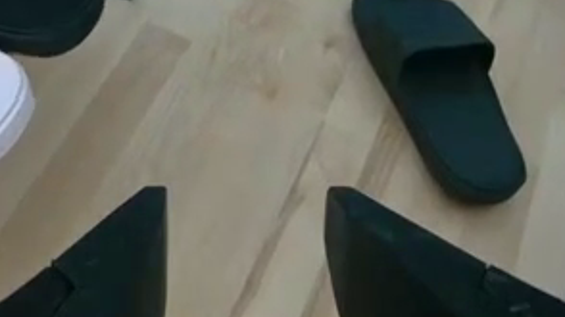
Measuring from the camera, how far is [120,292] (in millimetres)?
67

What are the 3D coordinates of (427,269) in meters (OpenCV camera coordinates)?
(0.017, 0.013, 0.079)

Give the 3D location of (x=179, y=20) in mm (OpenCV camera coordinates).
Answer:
(-99, -133, 582)

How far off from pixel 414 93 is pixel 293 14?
14.4cm

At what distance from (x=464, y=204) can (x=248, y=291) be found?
202 mm

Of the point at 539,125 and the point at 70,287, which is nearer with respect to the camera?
the point at 70,287

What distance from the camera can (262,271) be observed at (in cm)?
49.6

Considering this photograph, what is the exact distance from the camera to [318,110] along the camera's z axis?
569mm

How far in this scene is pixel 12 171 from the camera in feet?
1.596

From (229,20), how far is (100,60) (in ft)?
0.429

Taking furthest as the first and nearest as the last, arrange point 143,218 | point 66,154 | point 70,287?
point 66,154 > point 143,218 > point 70,287

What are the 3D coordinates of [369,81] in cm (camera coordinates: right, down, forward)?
(7.9, -7.3, 59.4)

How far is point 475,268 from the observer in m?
0.080

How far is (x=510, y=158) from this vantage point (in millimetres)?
546

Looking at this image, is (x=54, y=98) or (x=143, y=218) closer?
(x=143, y=218)

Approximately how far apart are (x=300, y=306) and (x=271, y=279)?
0.096 ft

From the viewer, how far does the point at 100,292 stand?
0.220 ft

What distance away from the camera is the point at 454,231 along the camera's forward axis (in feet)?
1.785

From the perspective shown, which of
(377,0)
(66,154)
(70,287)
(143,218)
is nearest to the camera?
(70,287)

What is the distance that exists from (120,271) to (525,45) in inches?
25.44

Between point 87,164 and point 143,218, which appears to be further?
point 87,164

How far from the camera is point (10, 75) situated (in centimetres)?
32.3

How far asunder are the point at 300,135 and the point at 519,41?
0.260 meters
